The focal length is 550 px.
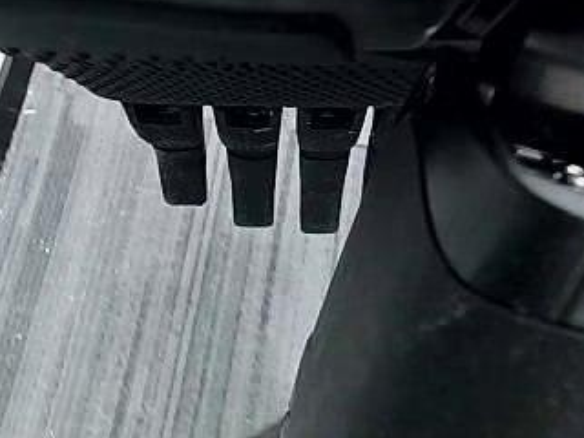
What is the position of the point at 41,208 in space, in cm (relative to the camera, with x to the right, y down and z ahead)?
(-27.5, -1.1, 61.1)

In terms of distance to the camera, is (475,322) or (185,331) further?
(185,331)

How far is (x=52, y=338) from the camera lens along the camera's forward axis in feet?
1.893

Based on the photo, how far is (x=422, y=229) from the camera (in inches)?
2.50

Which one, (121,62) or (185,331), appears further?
(185,331)

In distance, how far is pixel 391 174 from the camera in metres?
0.068

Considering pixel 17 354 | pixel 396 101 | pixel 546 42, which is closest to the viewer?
pixel 546 42

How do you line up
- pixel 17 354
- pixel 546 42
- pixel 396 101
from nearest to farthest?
pixel 546 42
pixel 396 101
pixel 17 354

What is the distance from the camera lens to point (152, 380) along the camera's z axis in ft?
1.871

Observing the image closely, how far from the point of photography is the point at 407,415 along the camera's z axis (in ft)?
0.232

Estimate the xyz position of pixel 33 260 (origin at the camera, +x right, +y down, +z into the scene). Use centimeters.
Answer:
(-27.5, 4.4, 59.6)

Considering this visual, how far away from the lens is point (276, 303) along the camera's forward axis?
0.596 meters

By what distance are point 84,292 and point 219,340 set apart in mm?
152

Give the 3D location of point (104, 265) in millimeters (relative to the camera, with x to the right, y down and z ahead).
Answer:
(-201, 50, 599)

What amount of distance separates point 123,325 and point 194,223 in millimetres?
130

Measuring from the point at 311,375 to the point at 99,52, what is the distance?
0.180 feet

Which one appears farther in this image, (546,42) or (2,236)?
(2,236)

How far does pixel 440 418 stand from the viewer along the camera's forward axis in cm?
6.8

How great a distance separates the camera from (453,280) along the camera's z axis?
0.201 ft

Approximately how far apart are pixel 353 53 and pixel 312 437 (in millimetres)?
56

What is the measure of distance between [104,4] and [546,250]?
0.051 meters

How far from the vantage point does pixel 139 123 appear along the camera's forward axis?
129 millimetres

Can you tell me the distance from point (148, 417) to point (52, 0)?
22.18 inches
